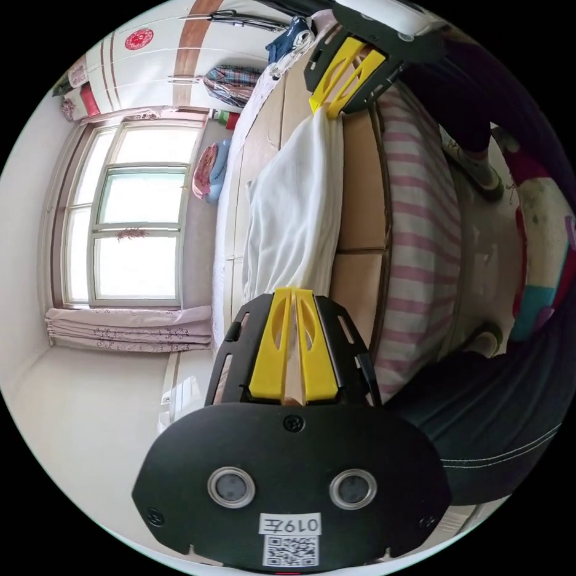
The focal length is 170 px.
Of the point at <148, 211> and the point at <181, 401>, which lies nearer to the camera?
The nearer one is the point at <181, 401>.
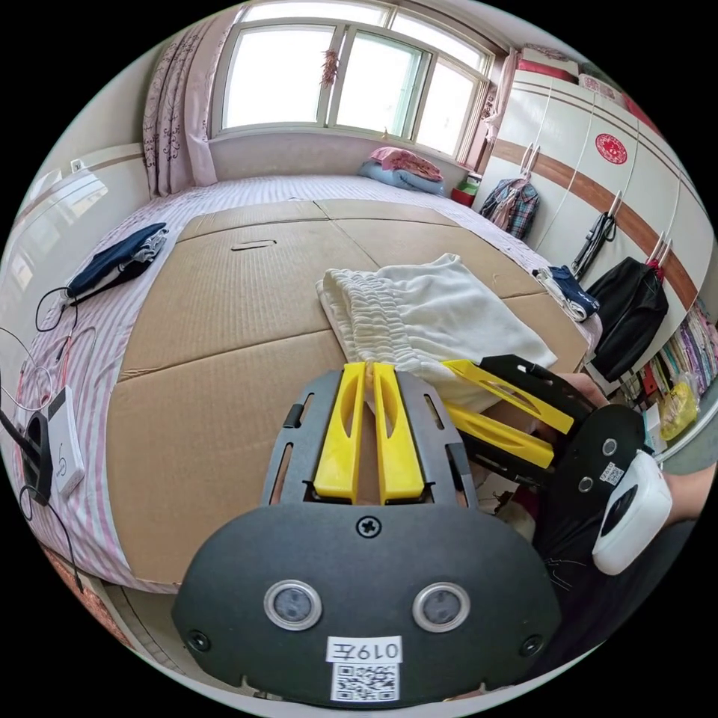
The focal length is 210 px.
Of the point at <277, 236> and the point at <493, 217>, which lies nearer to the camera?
The nearer one is the point at <277, 236>.
